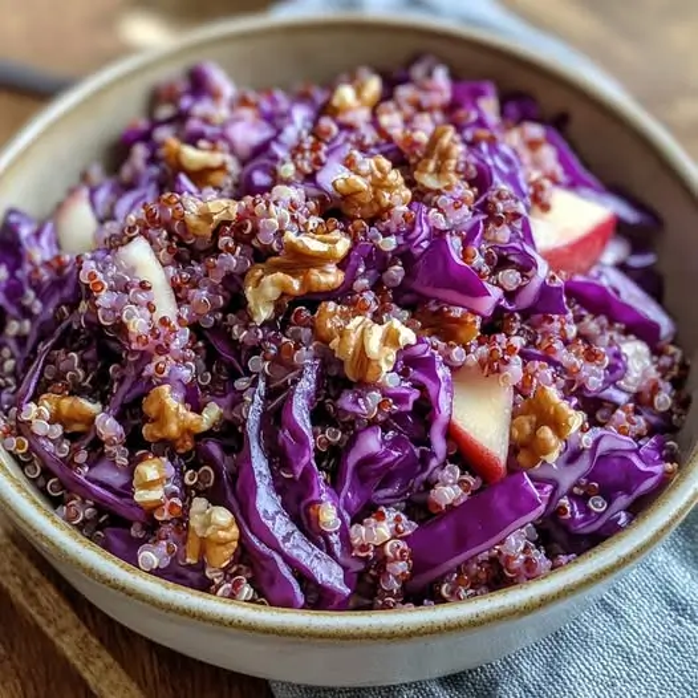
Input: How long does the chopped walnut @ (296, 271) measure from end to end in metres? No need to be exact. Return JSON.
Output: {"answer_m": 0.03}
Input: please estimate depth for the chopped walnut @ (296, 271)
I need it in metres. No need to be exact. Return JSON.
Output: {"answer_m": 0.43}
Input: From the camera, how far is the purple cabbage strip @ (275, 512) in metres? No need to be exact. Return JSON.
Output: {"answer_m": 0.41}
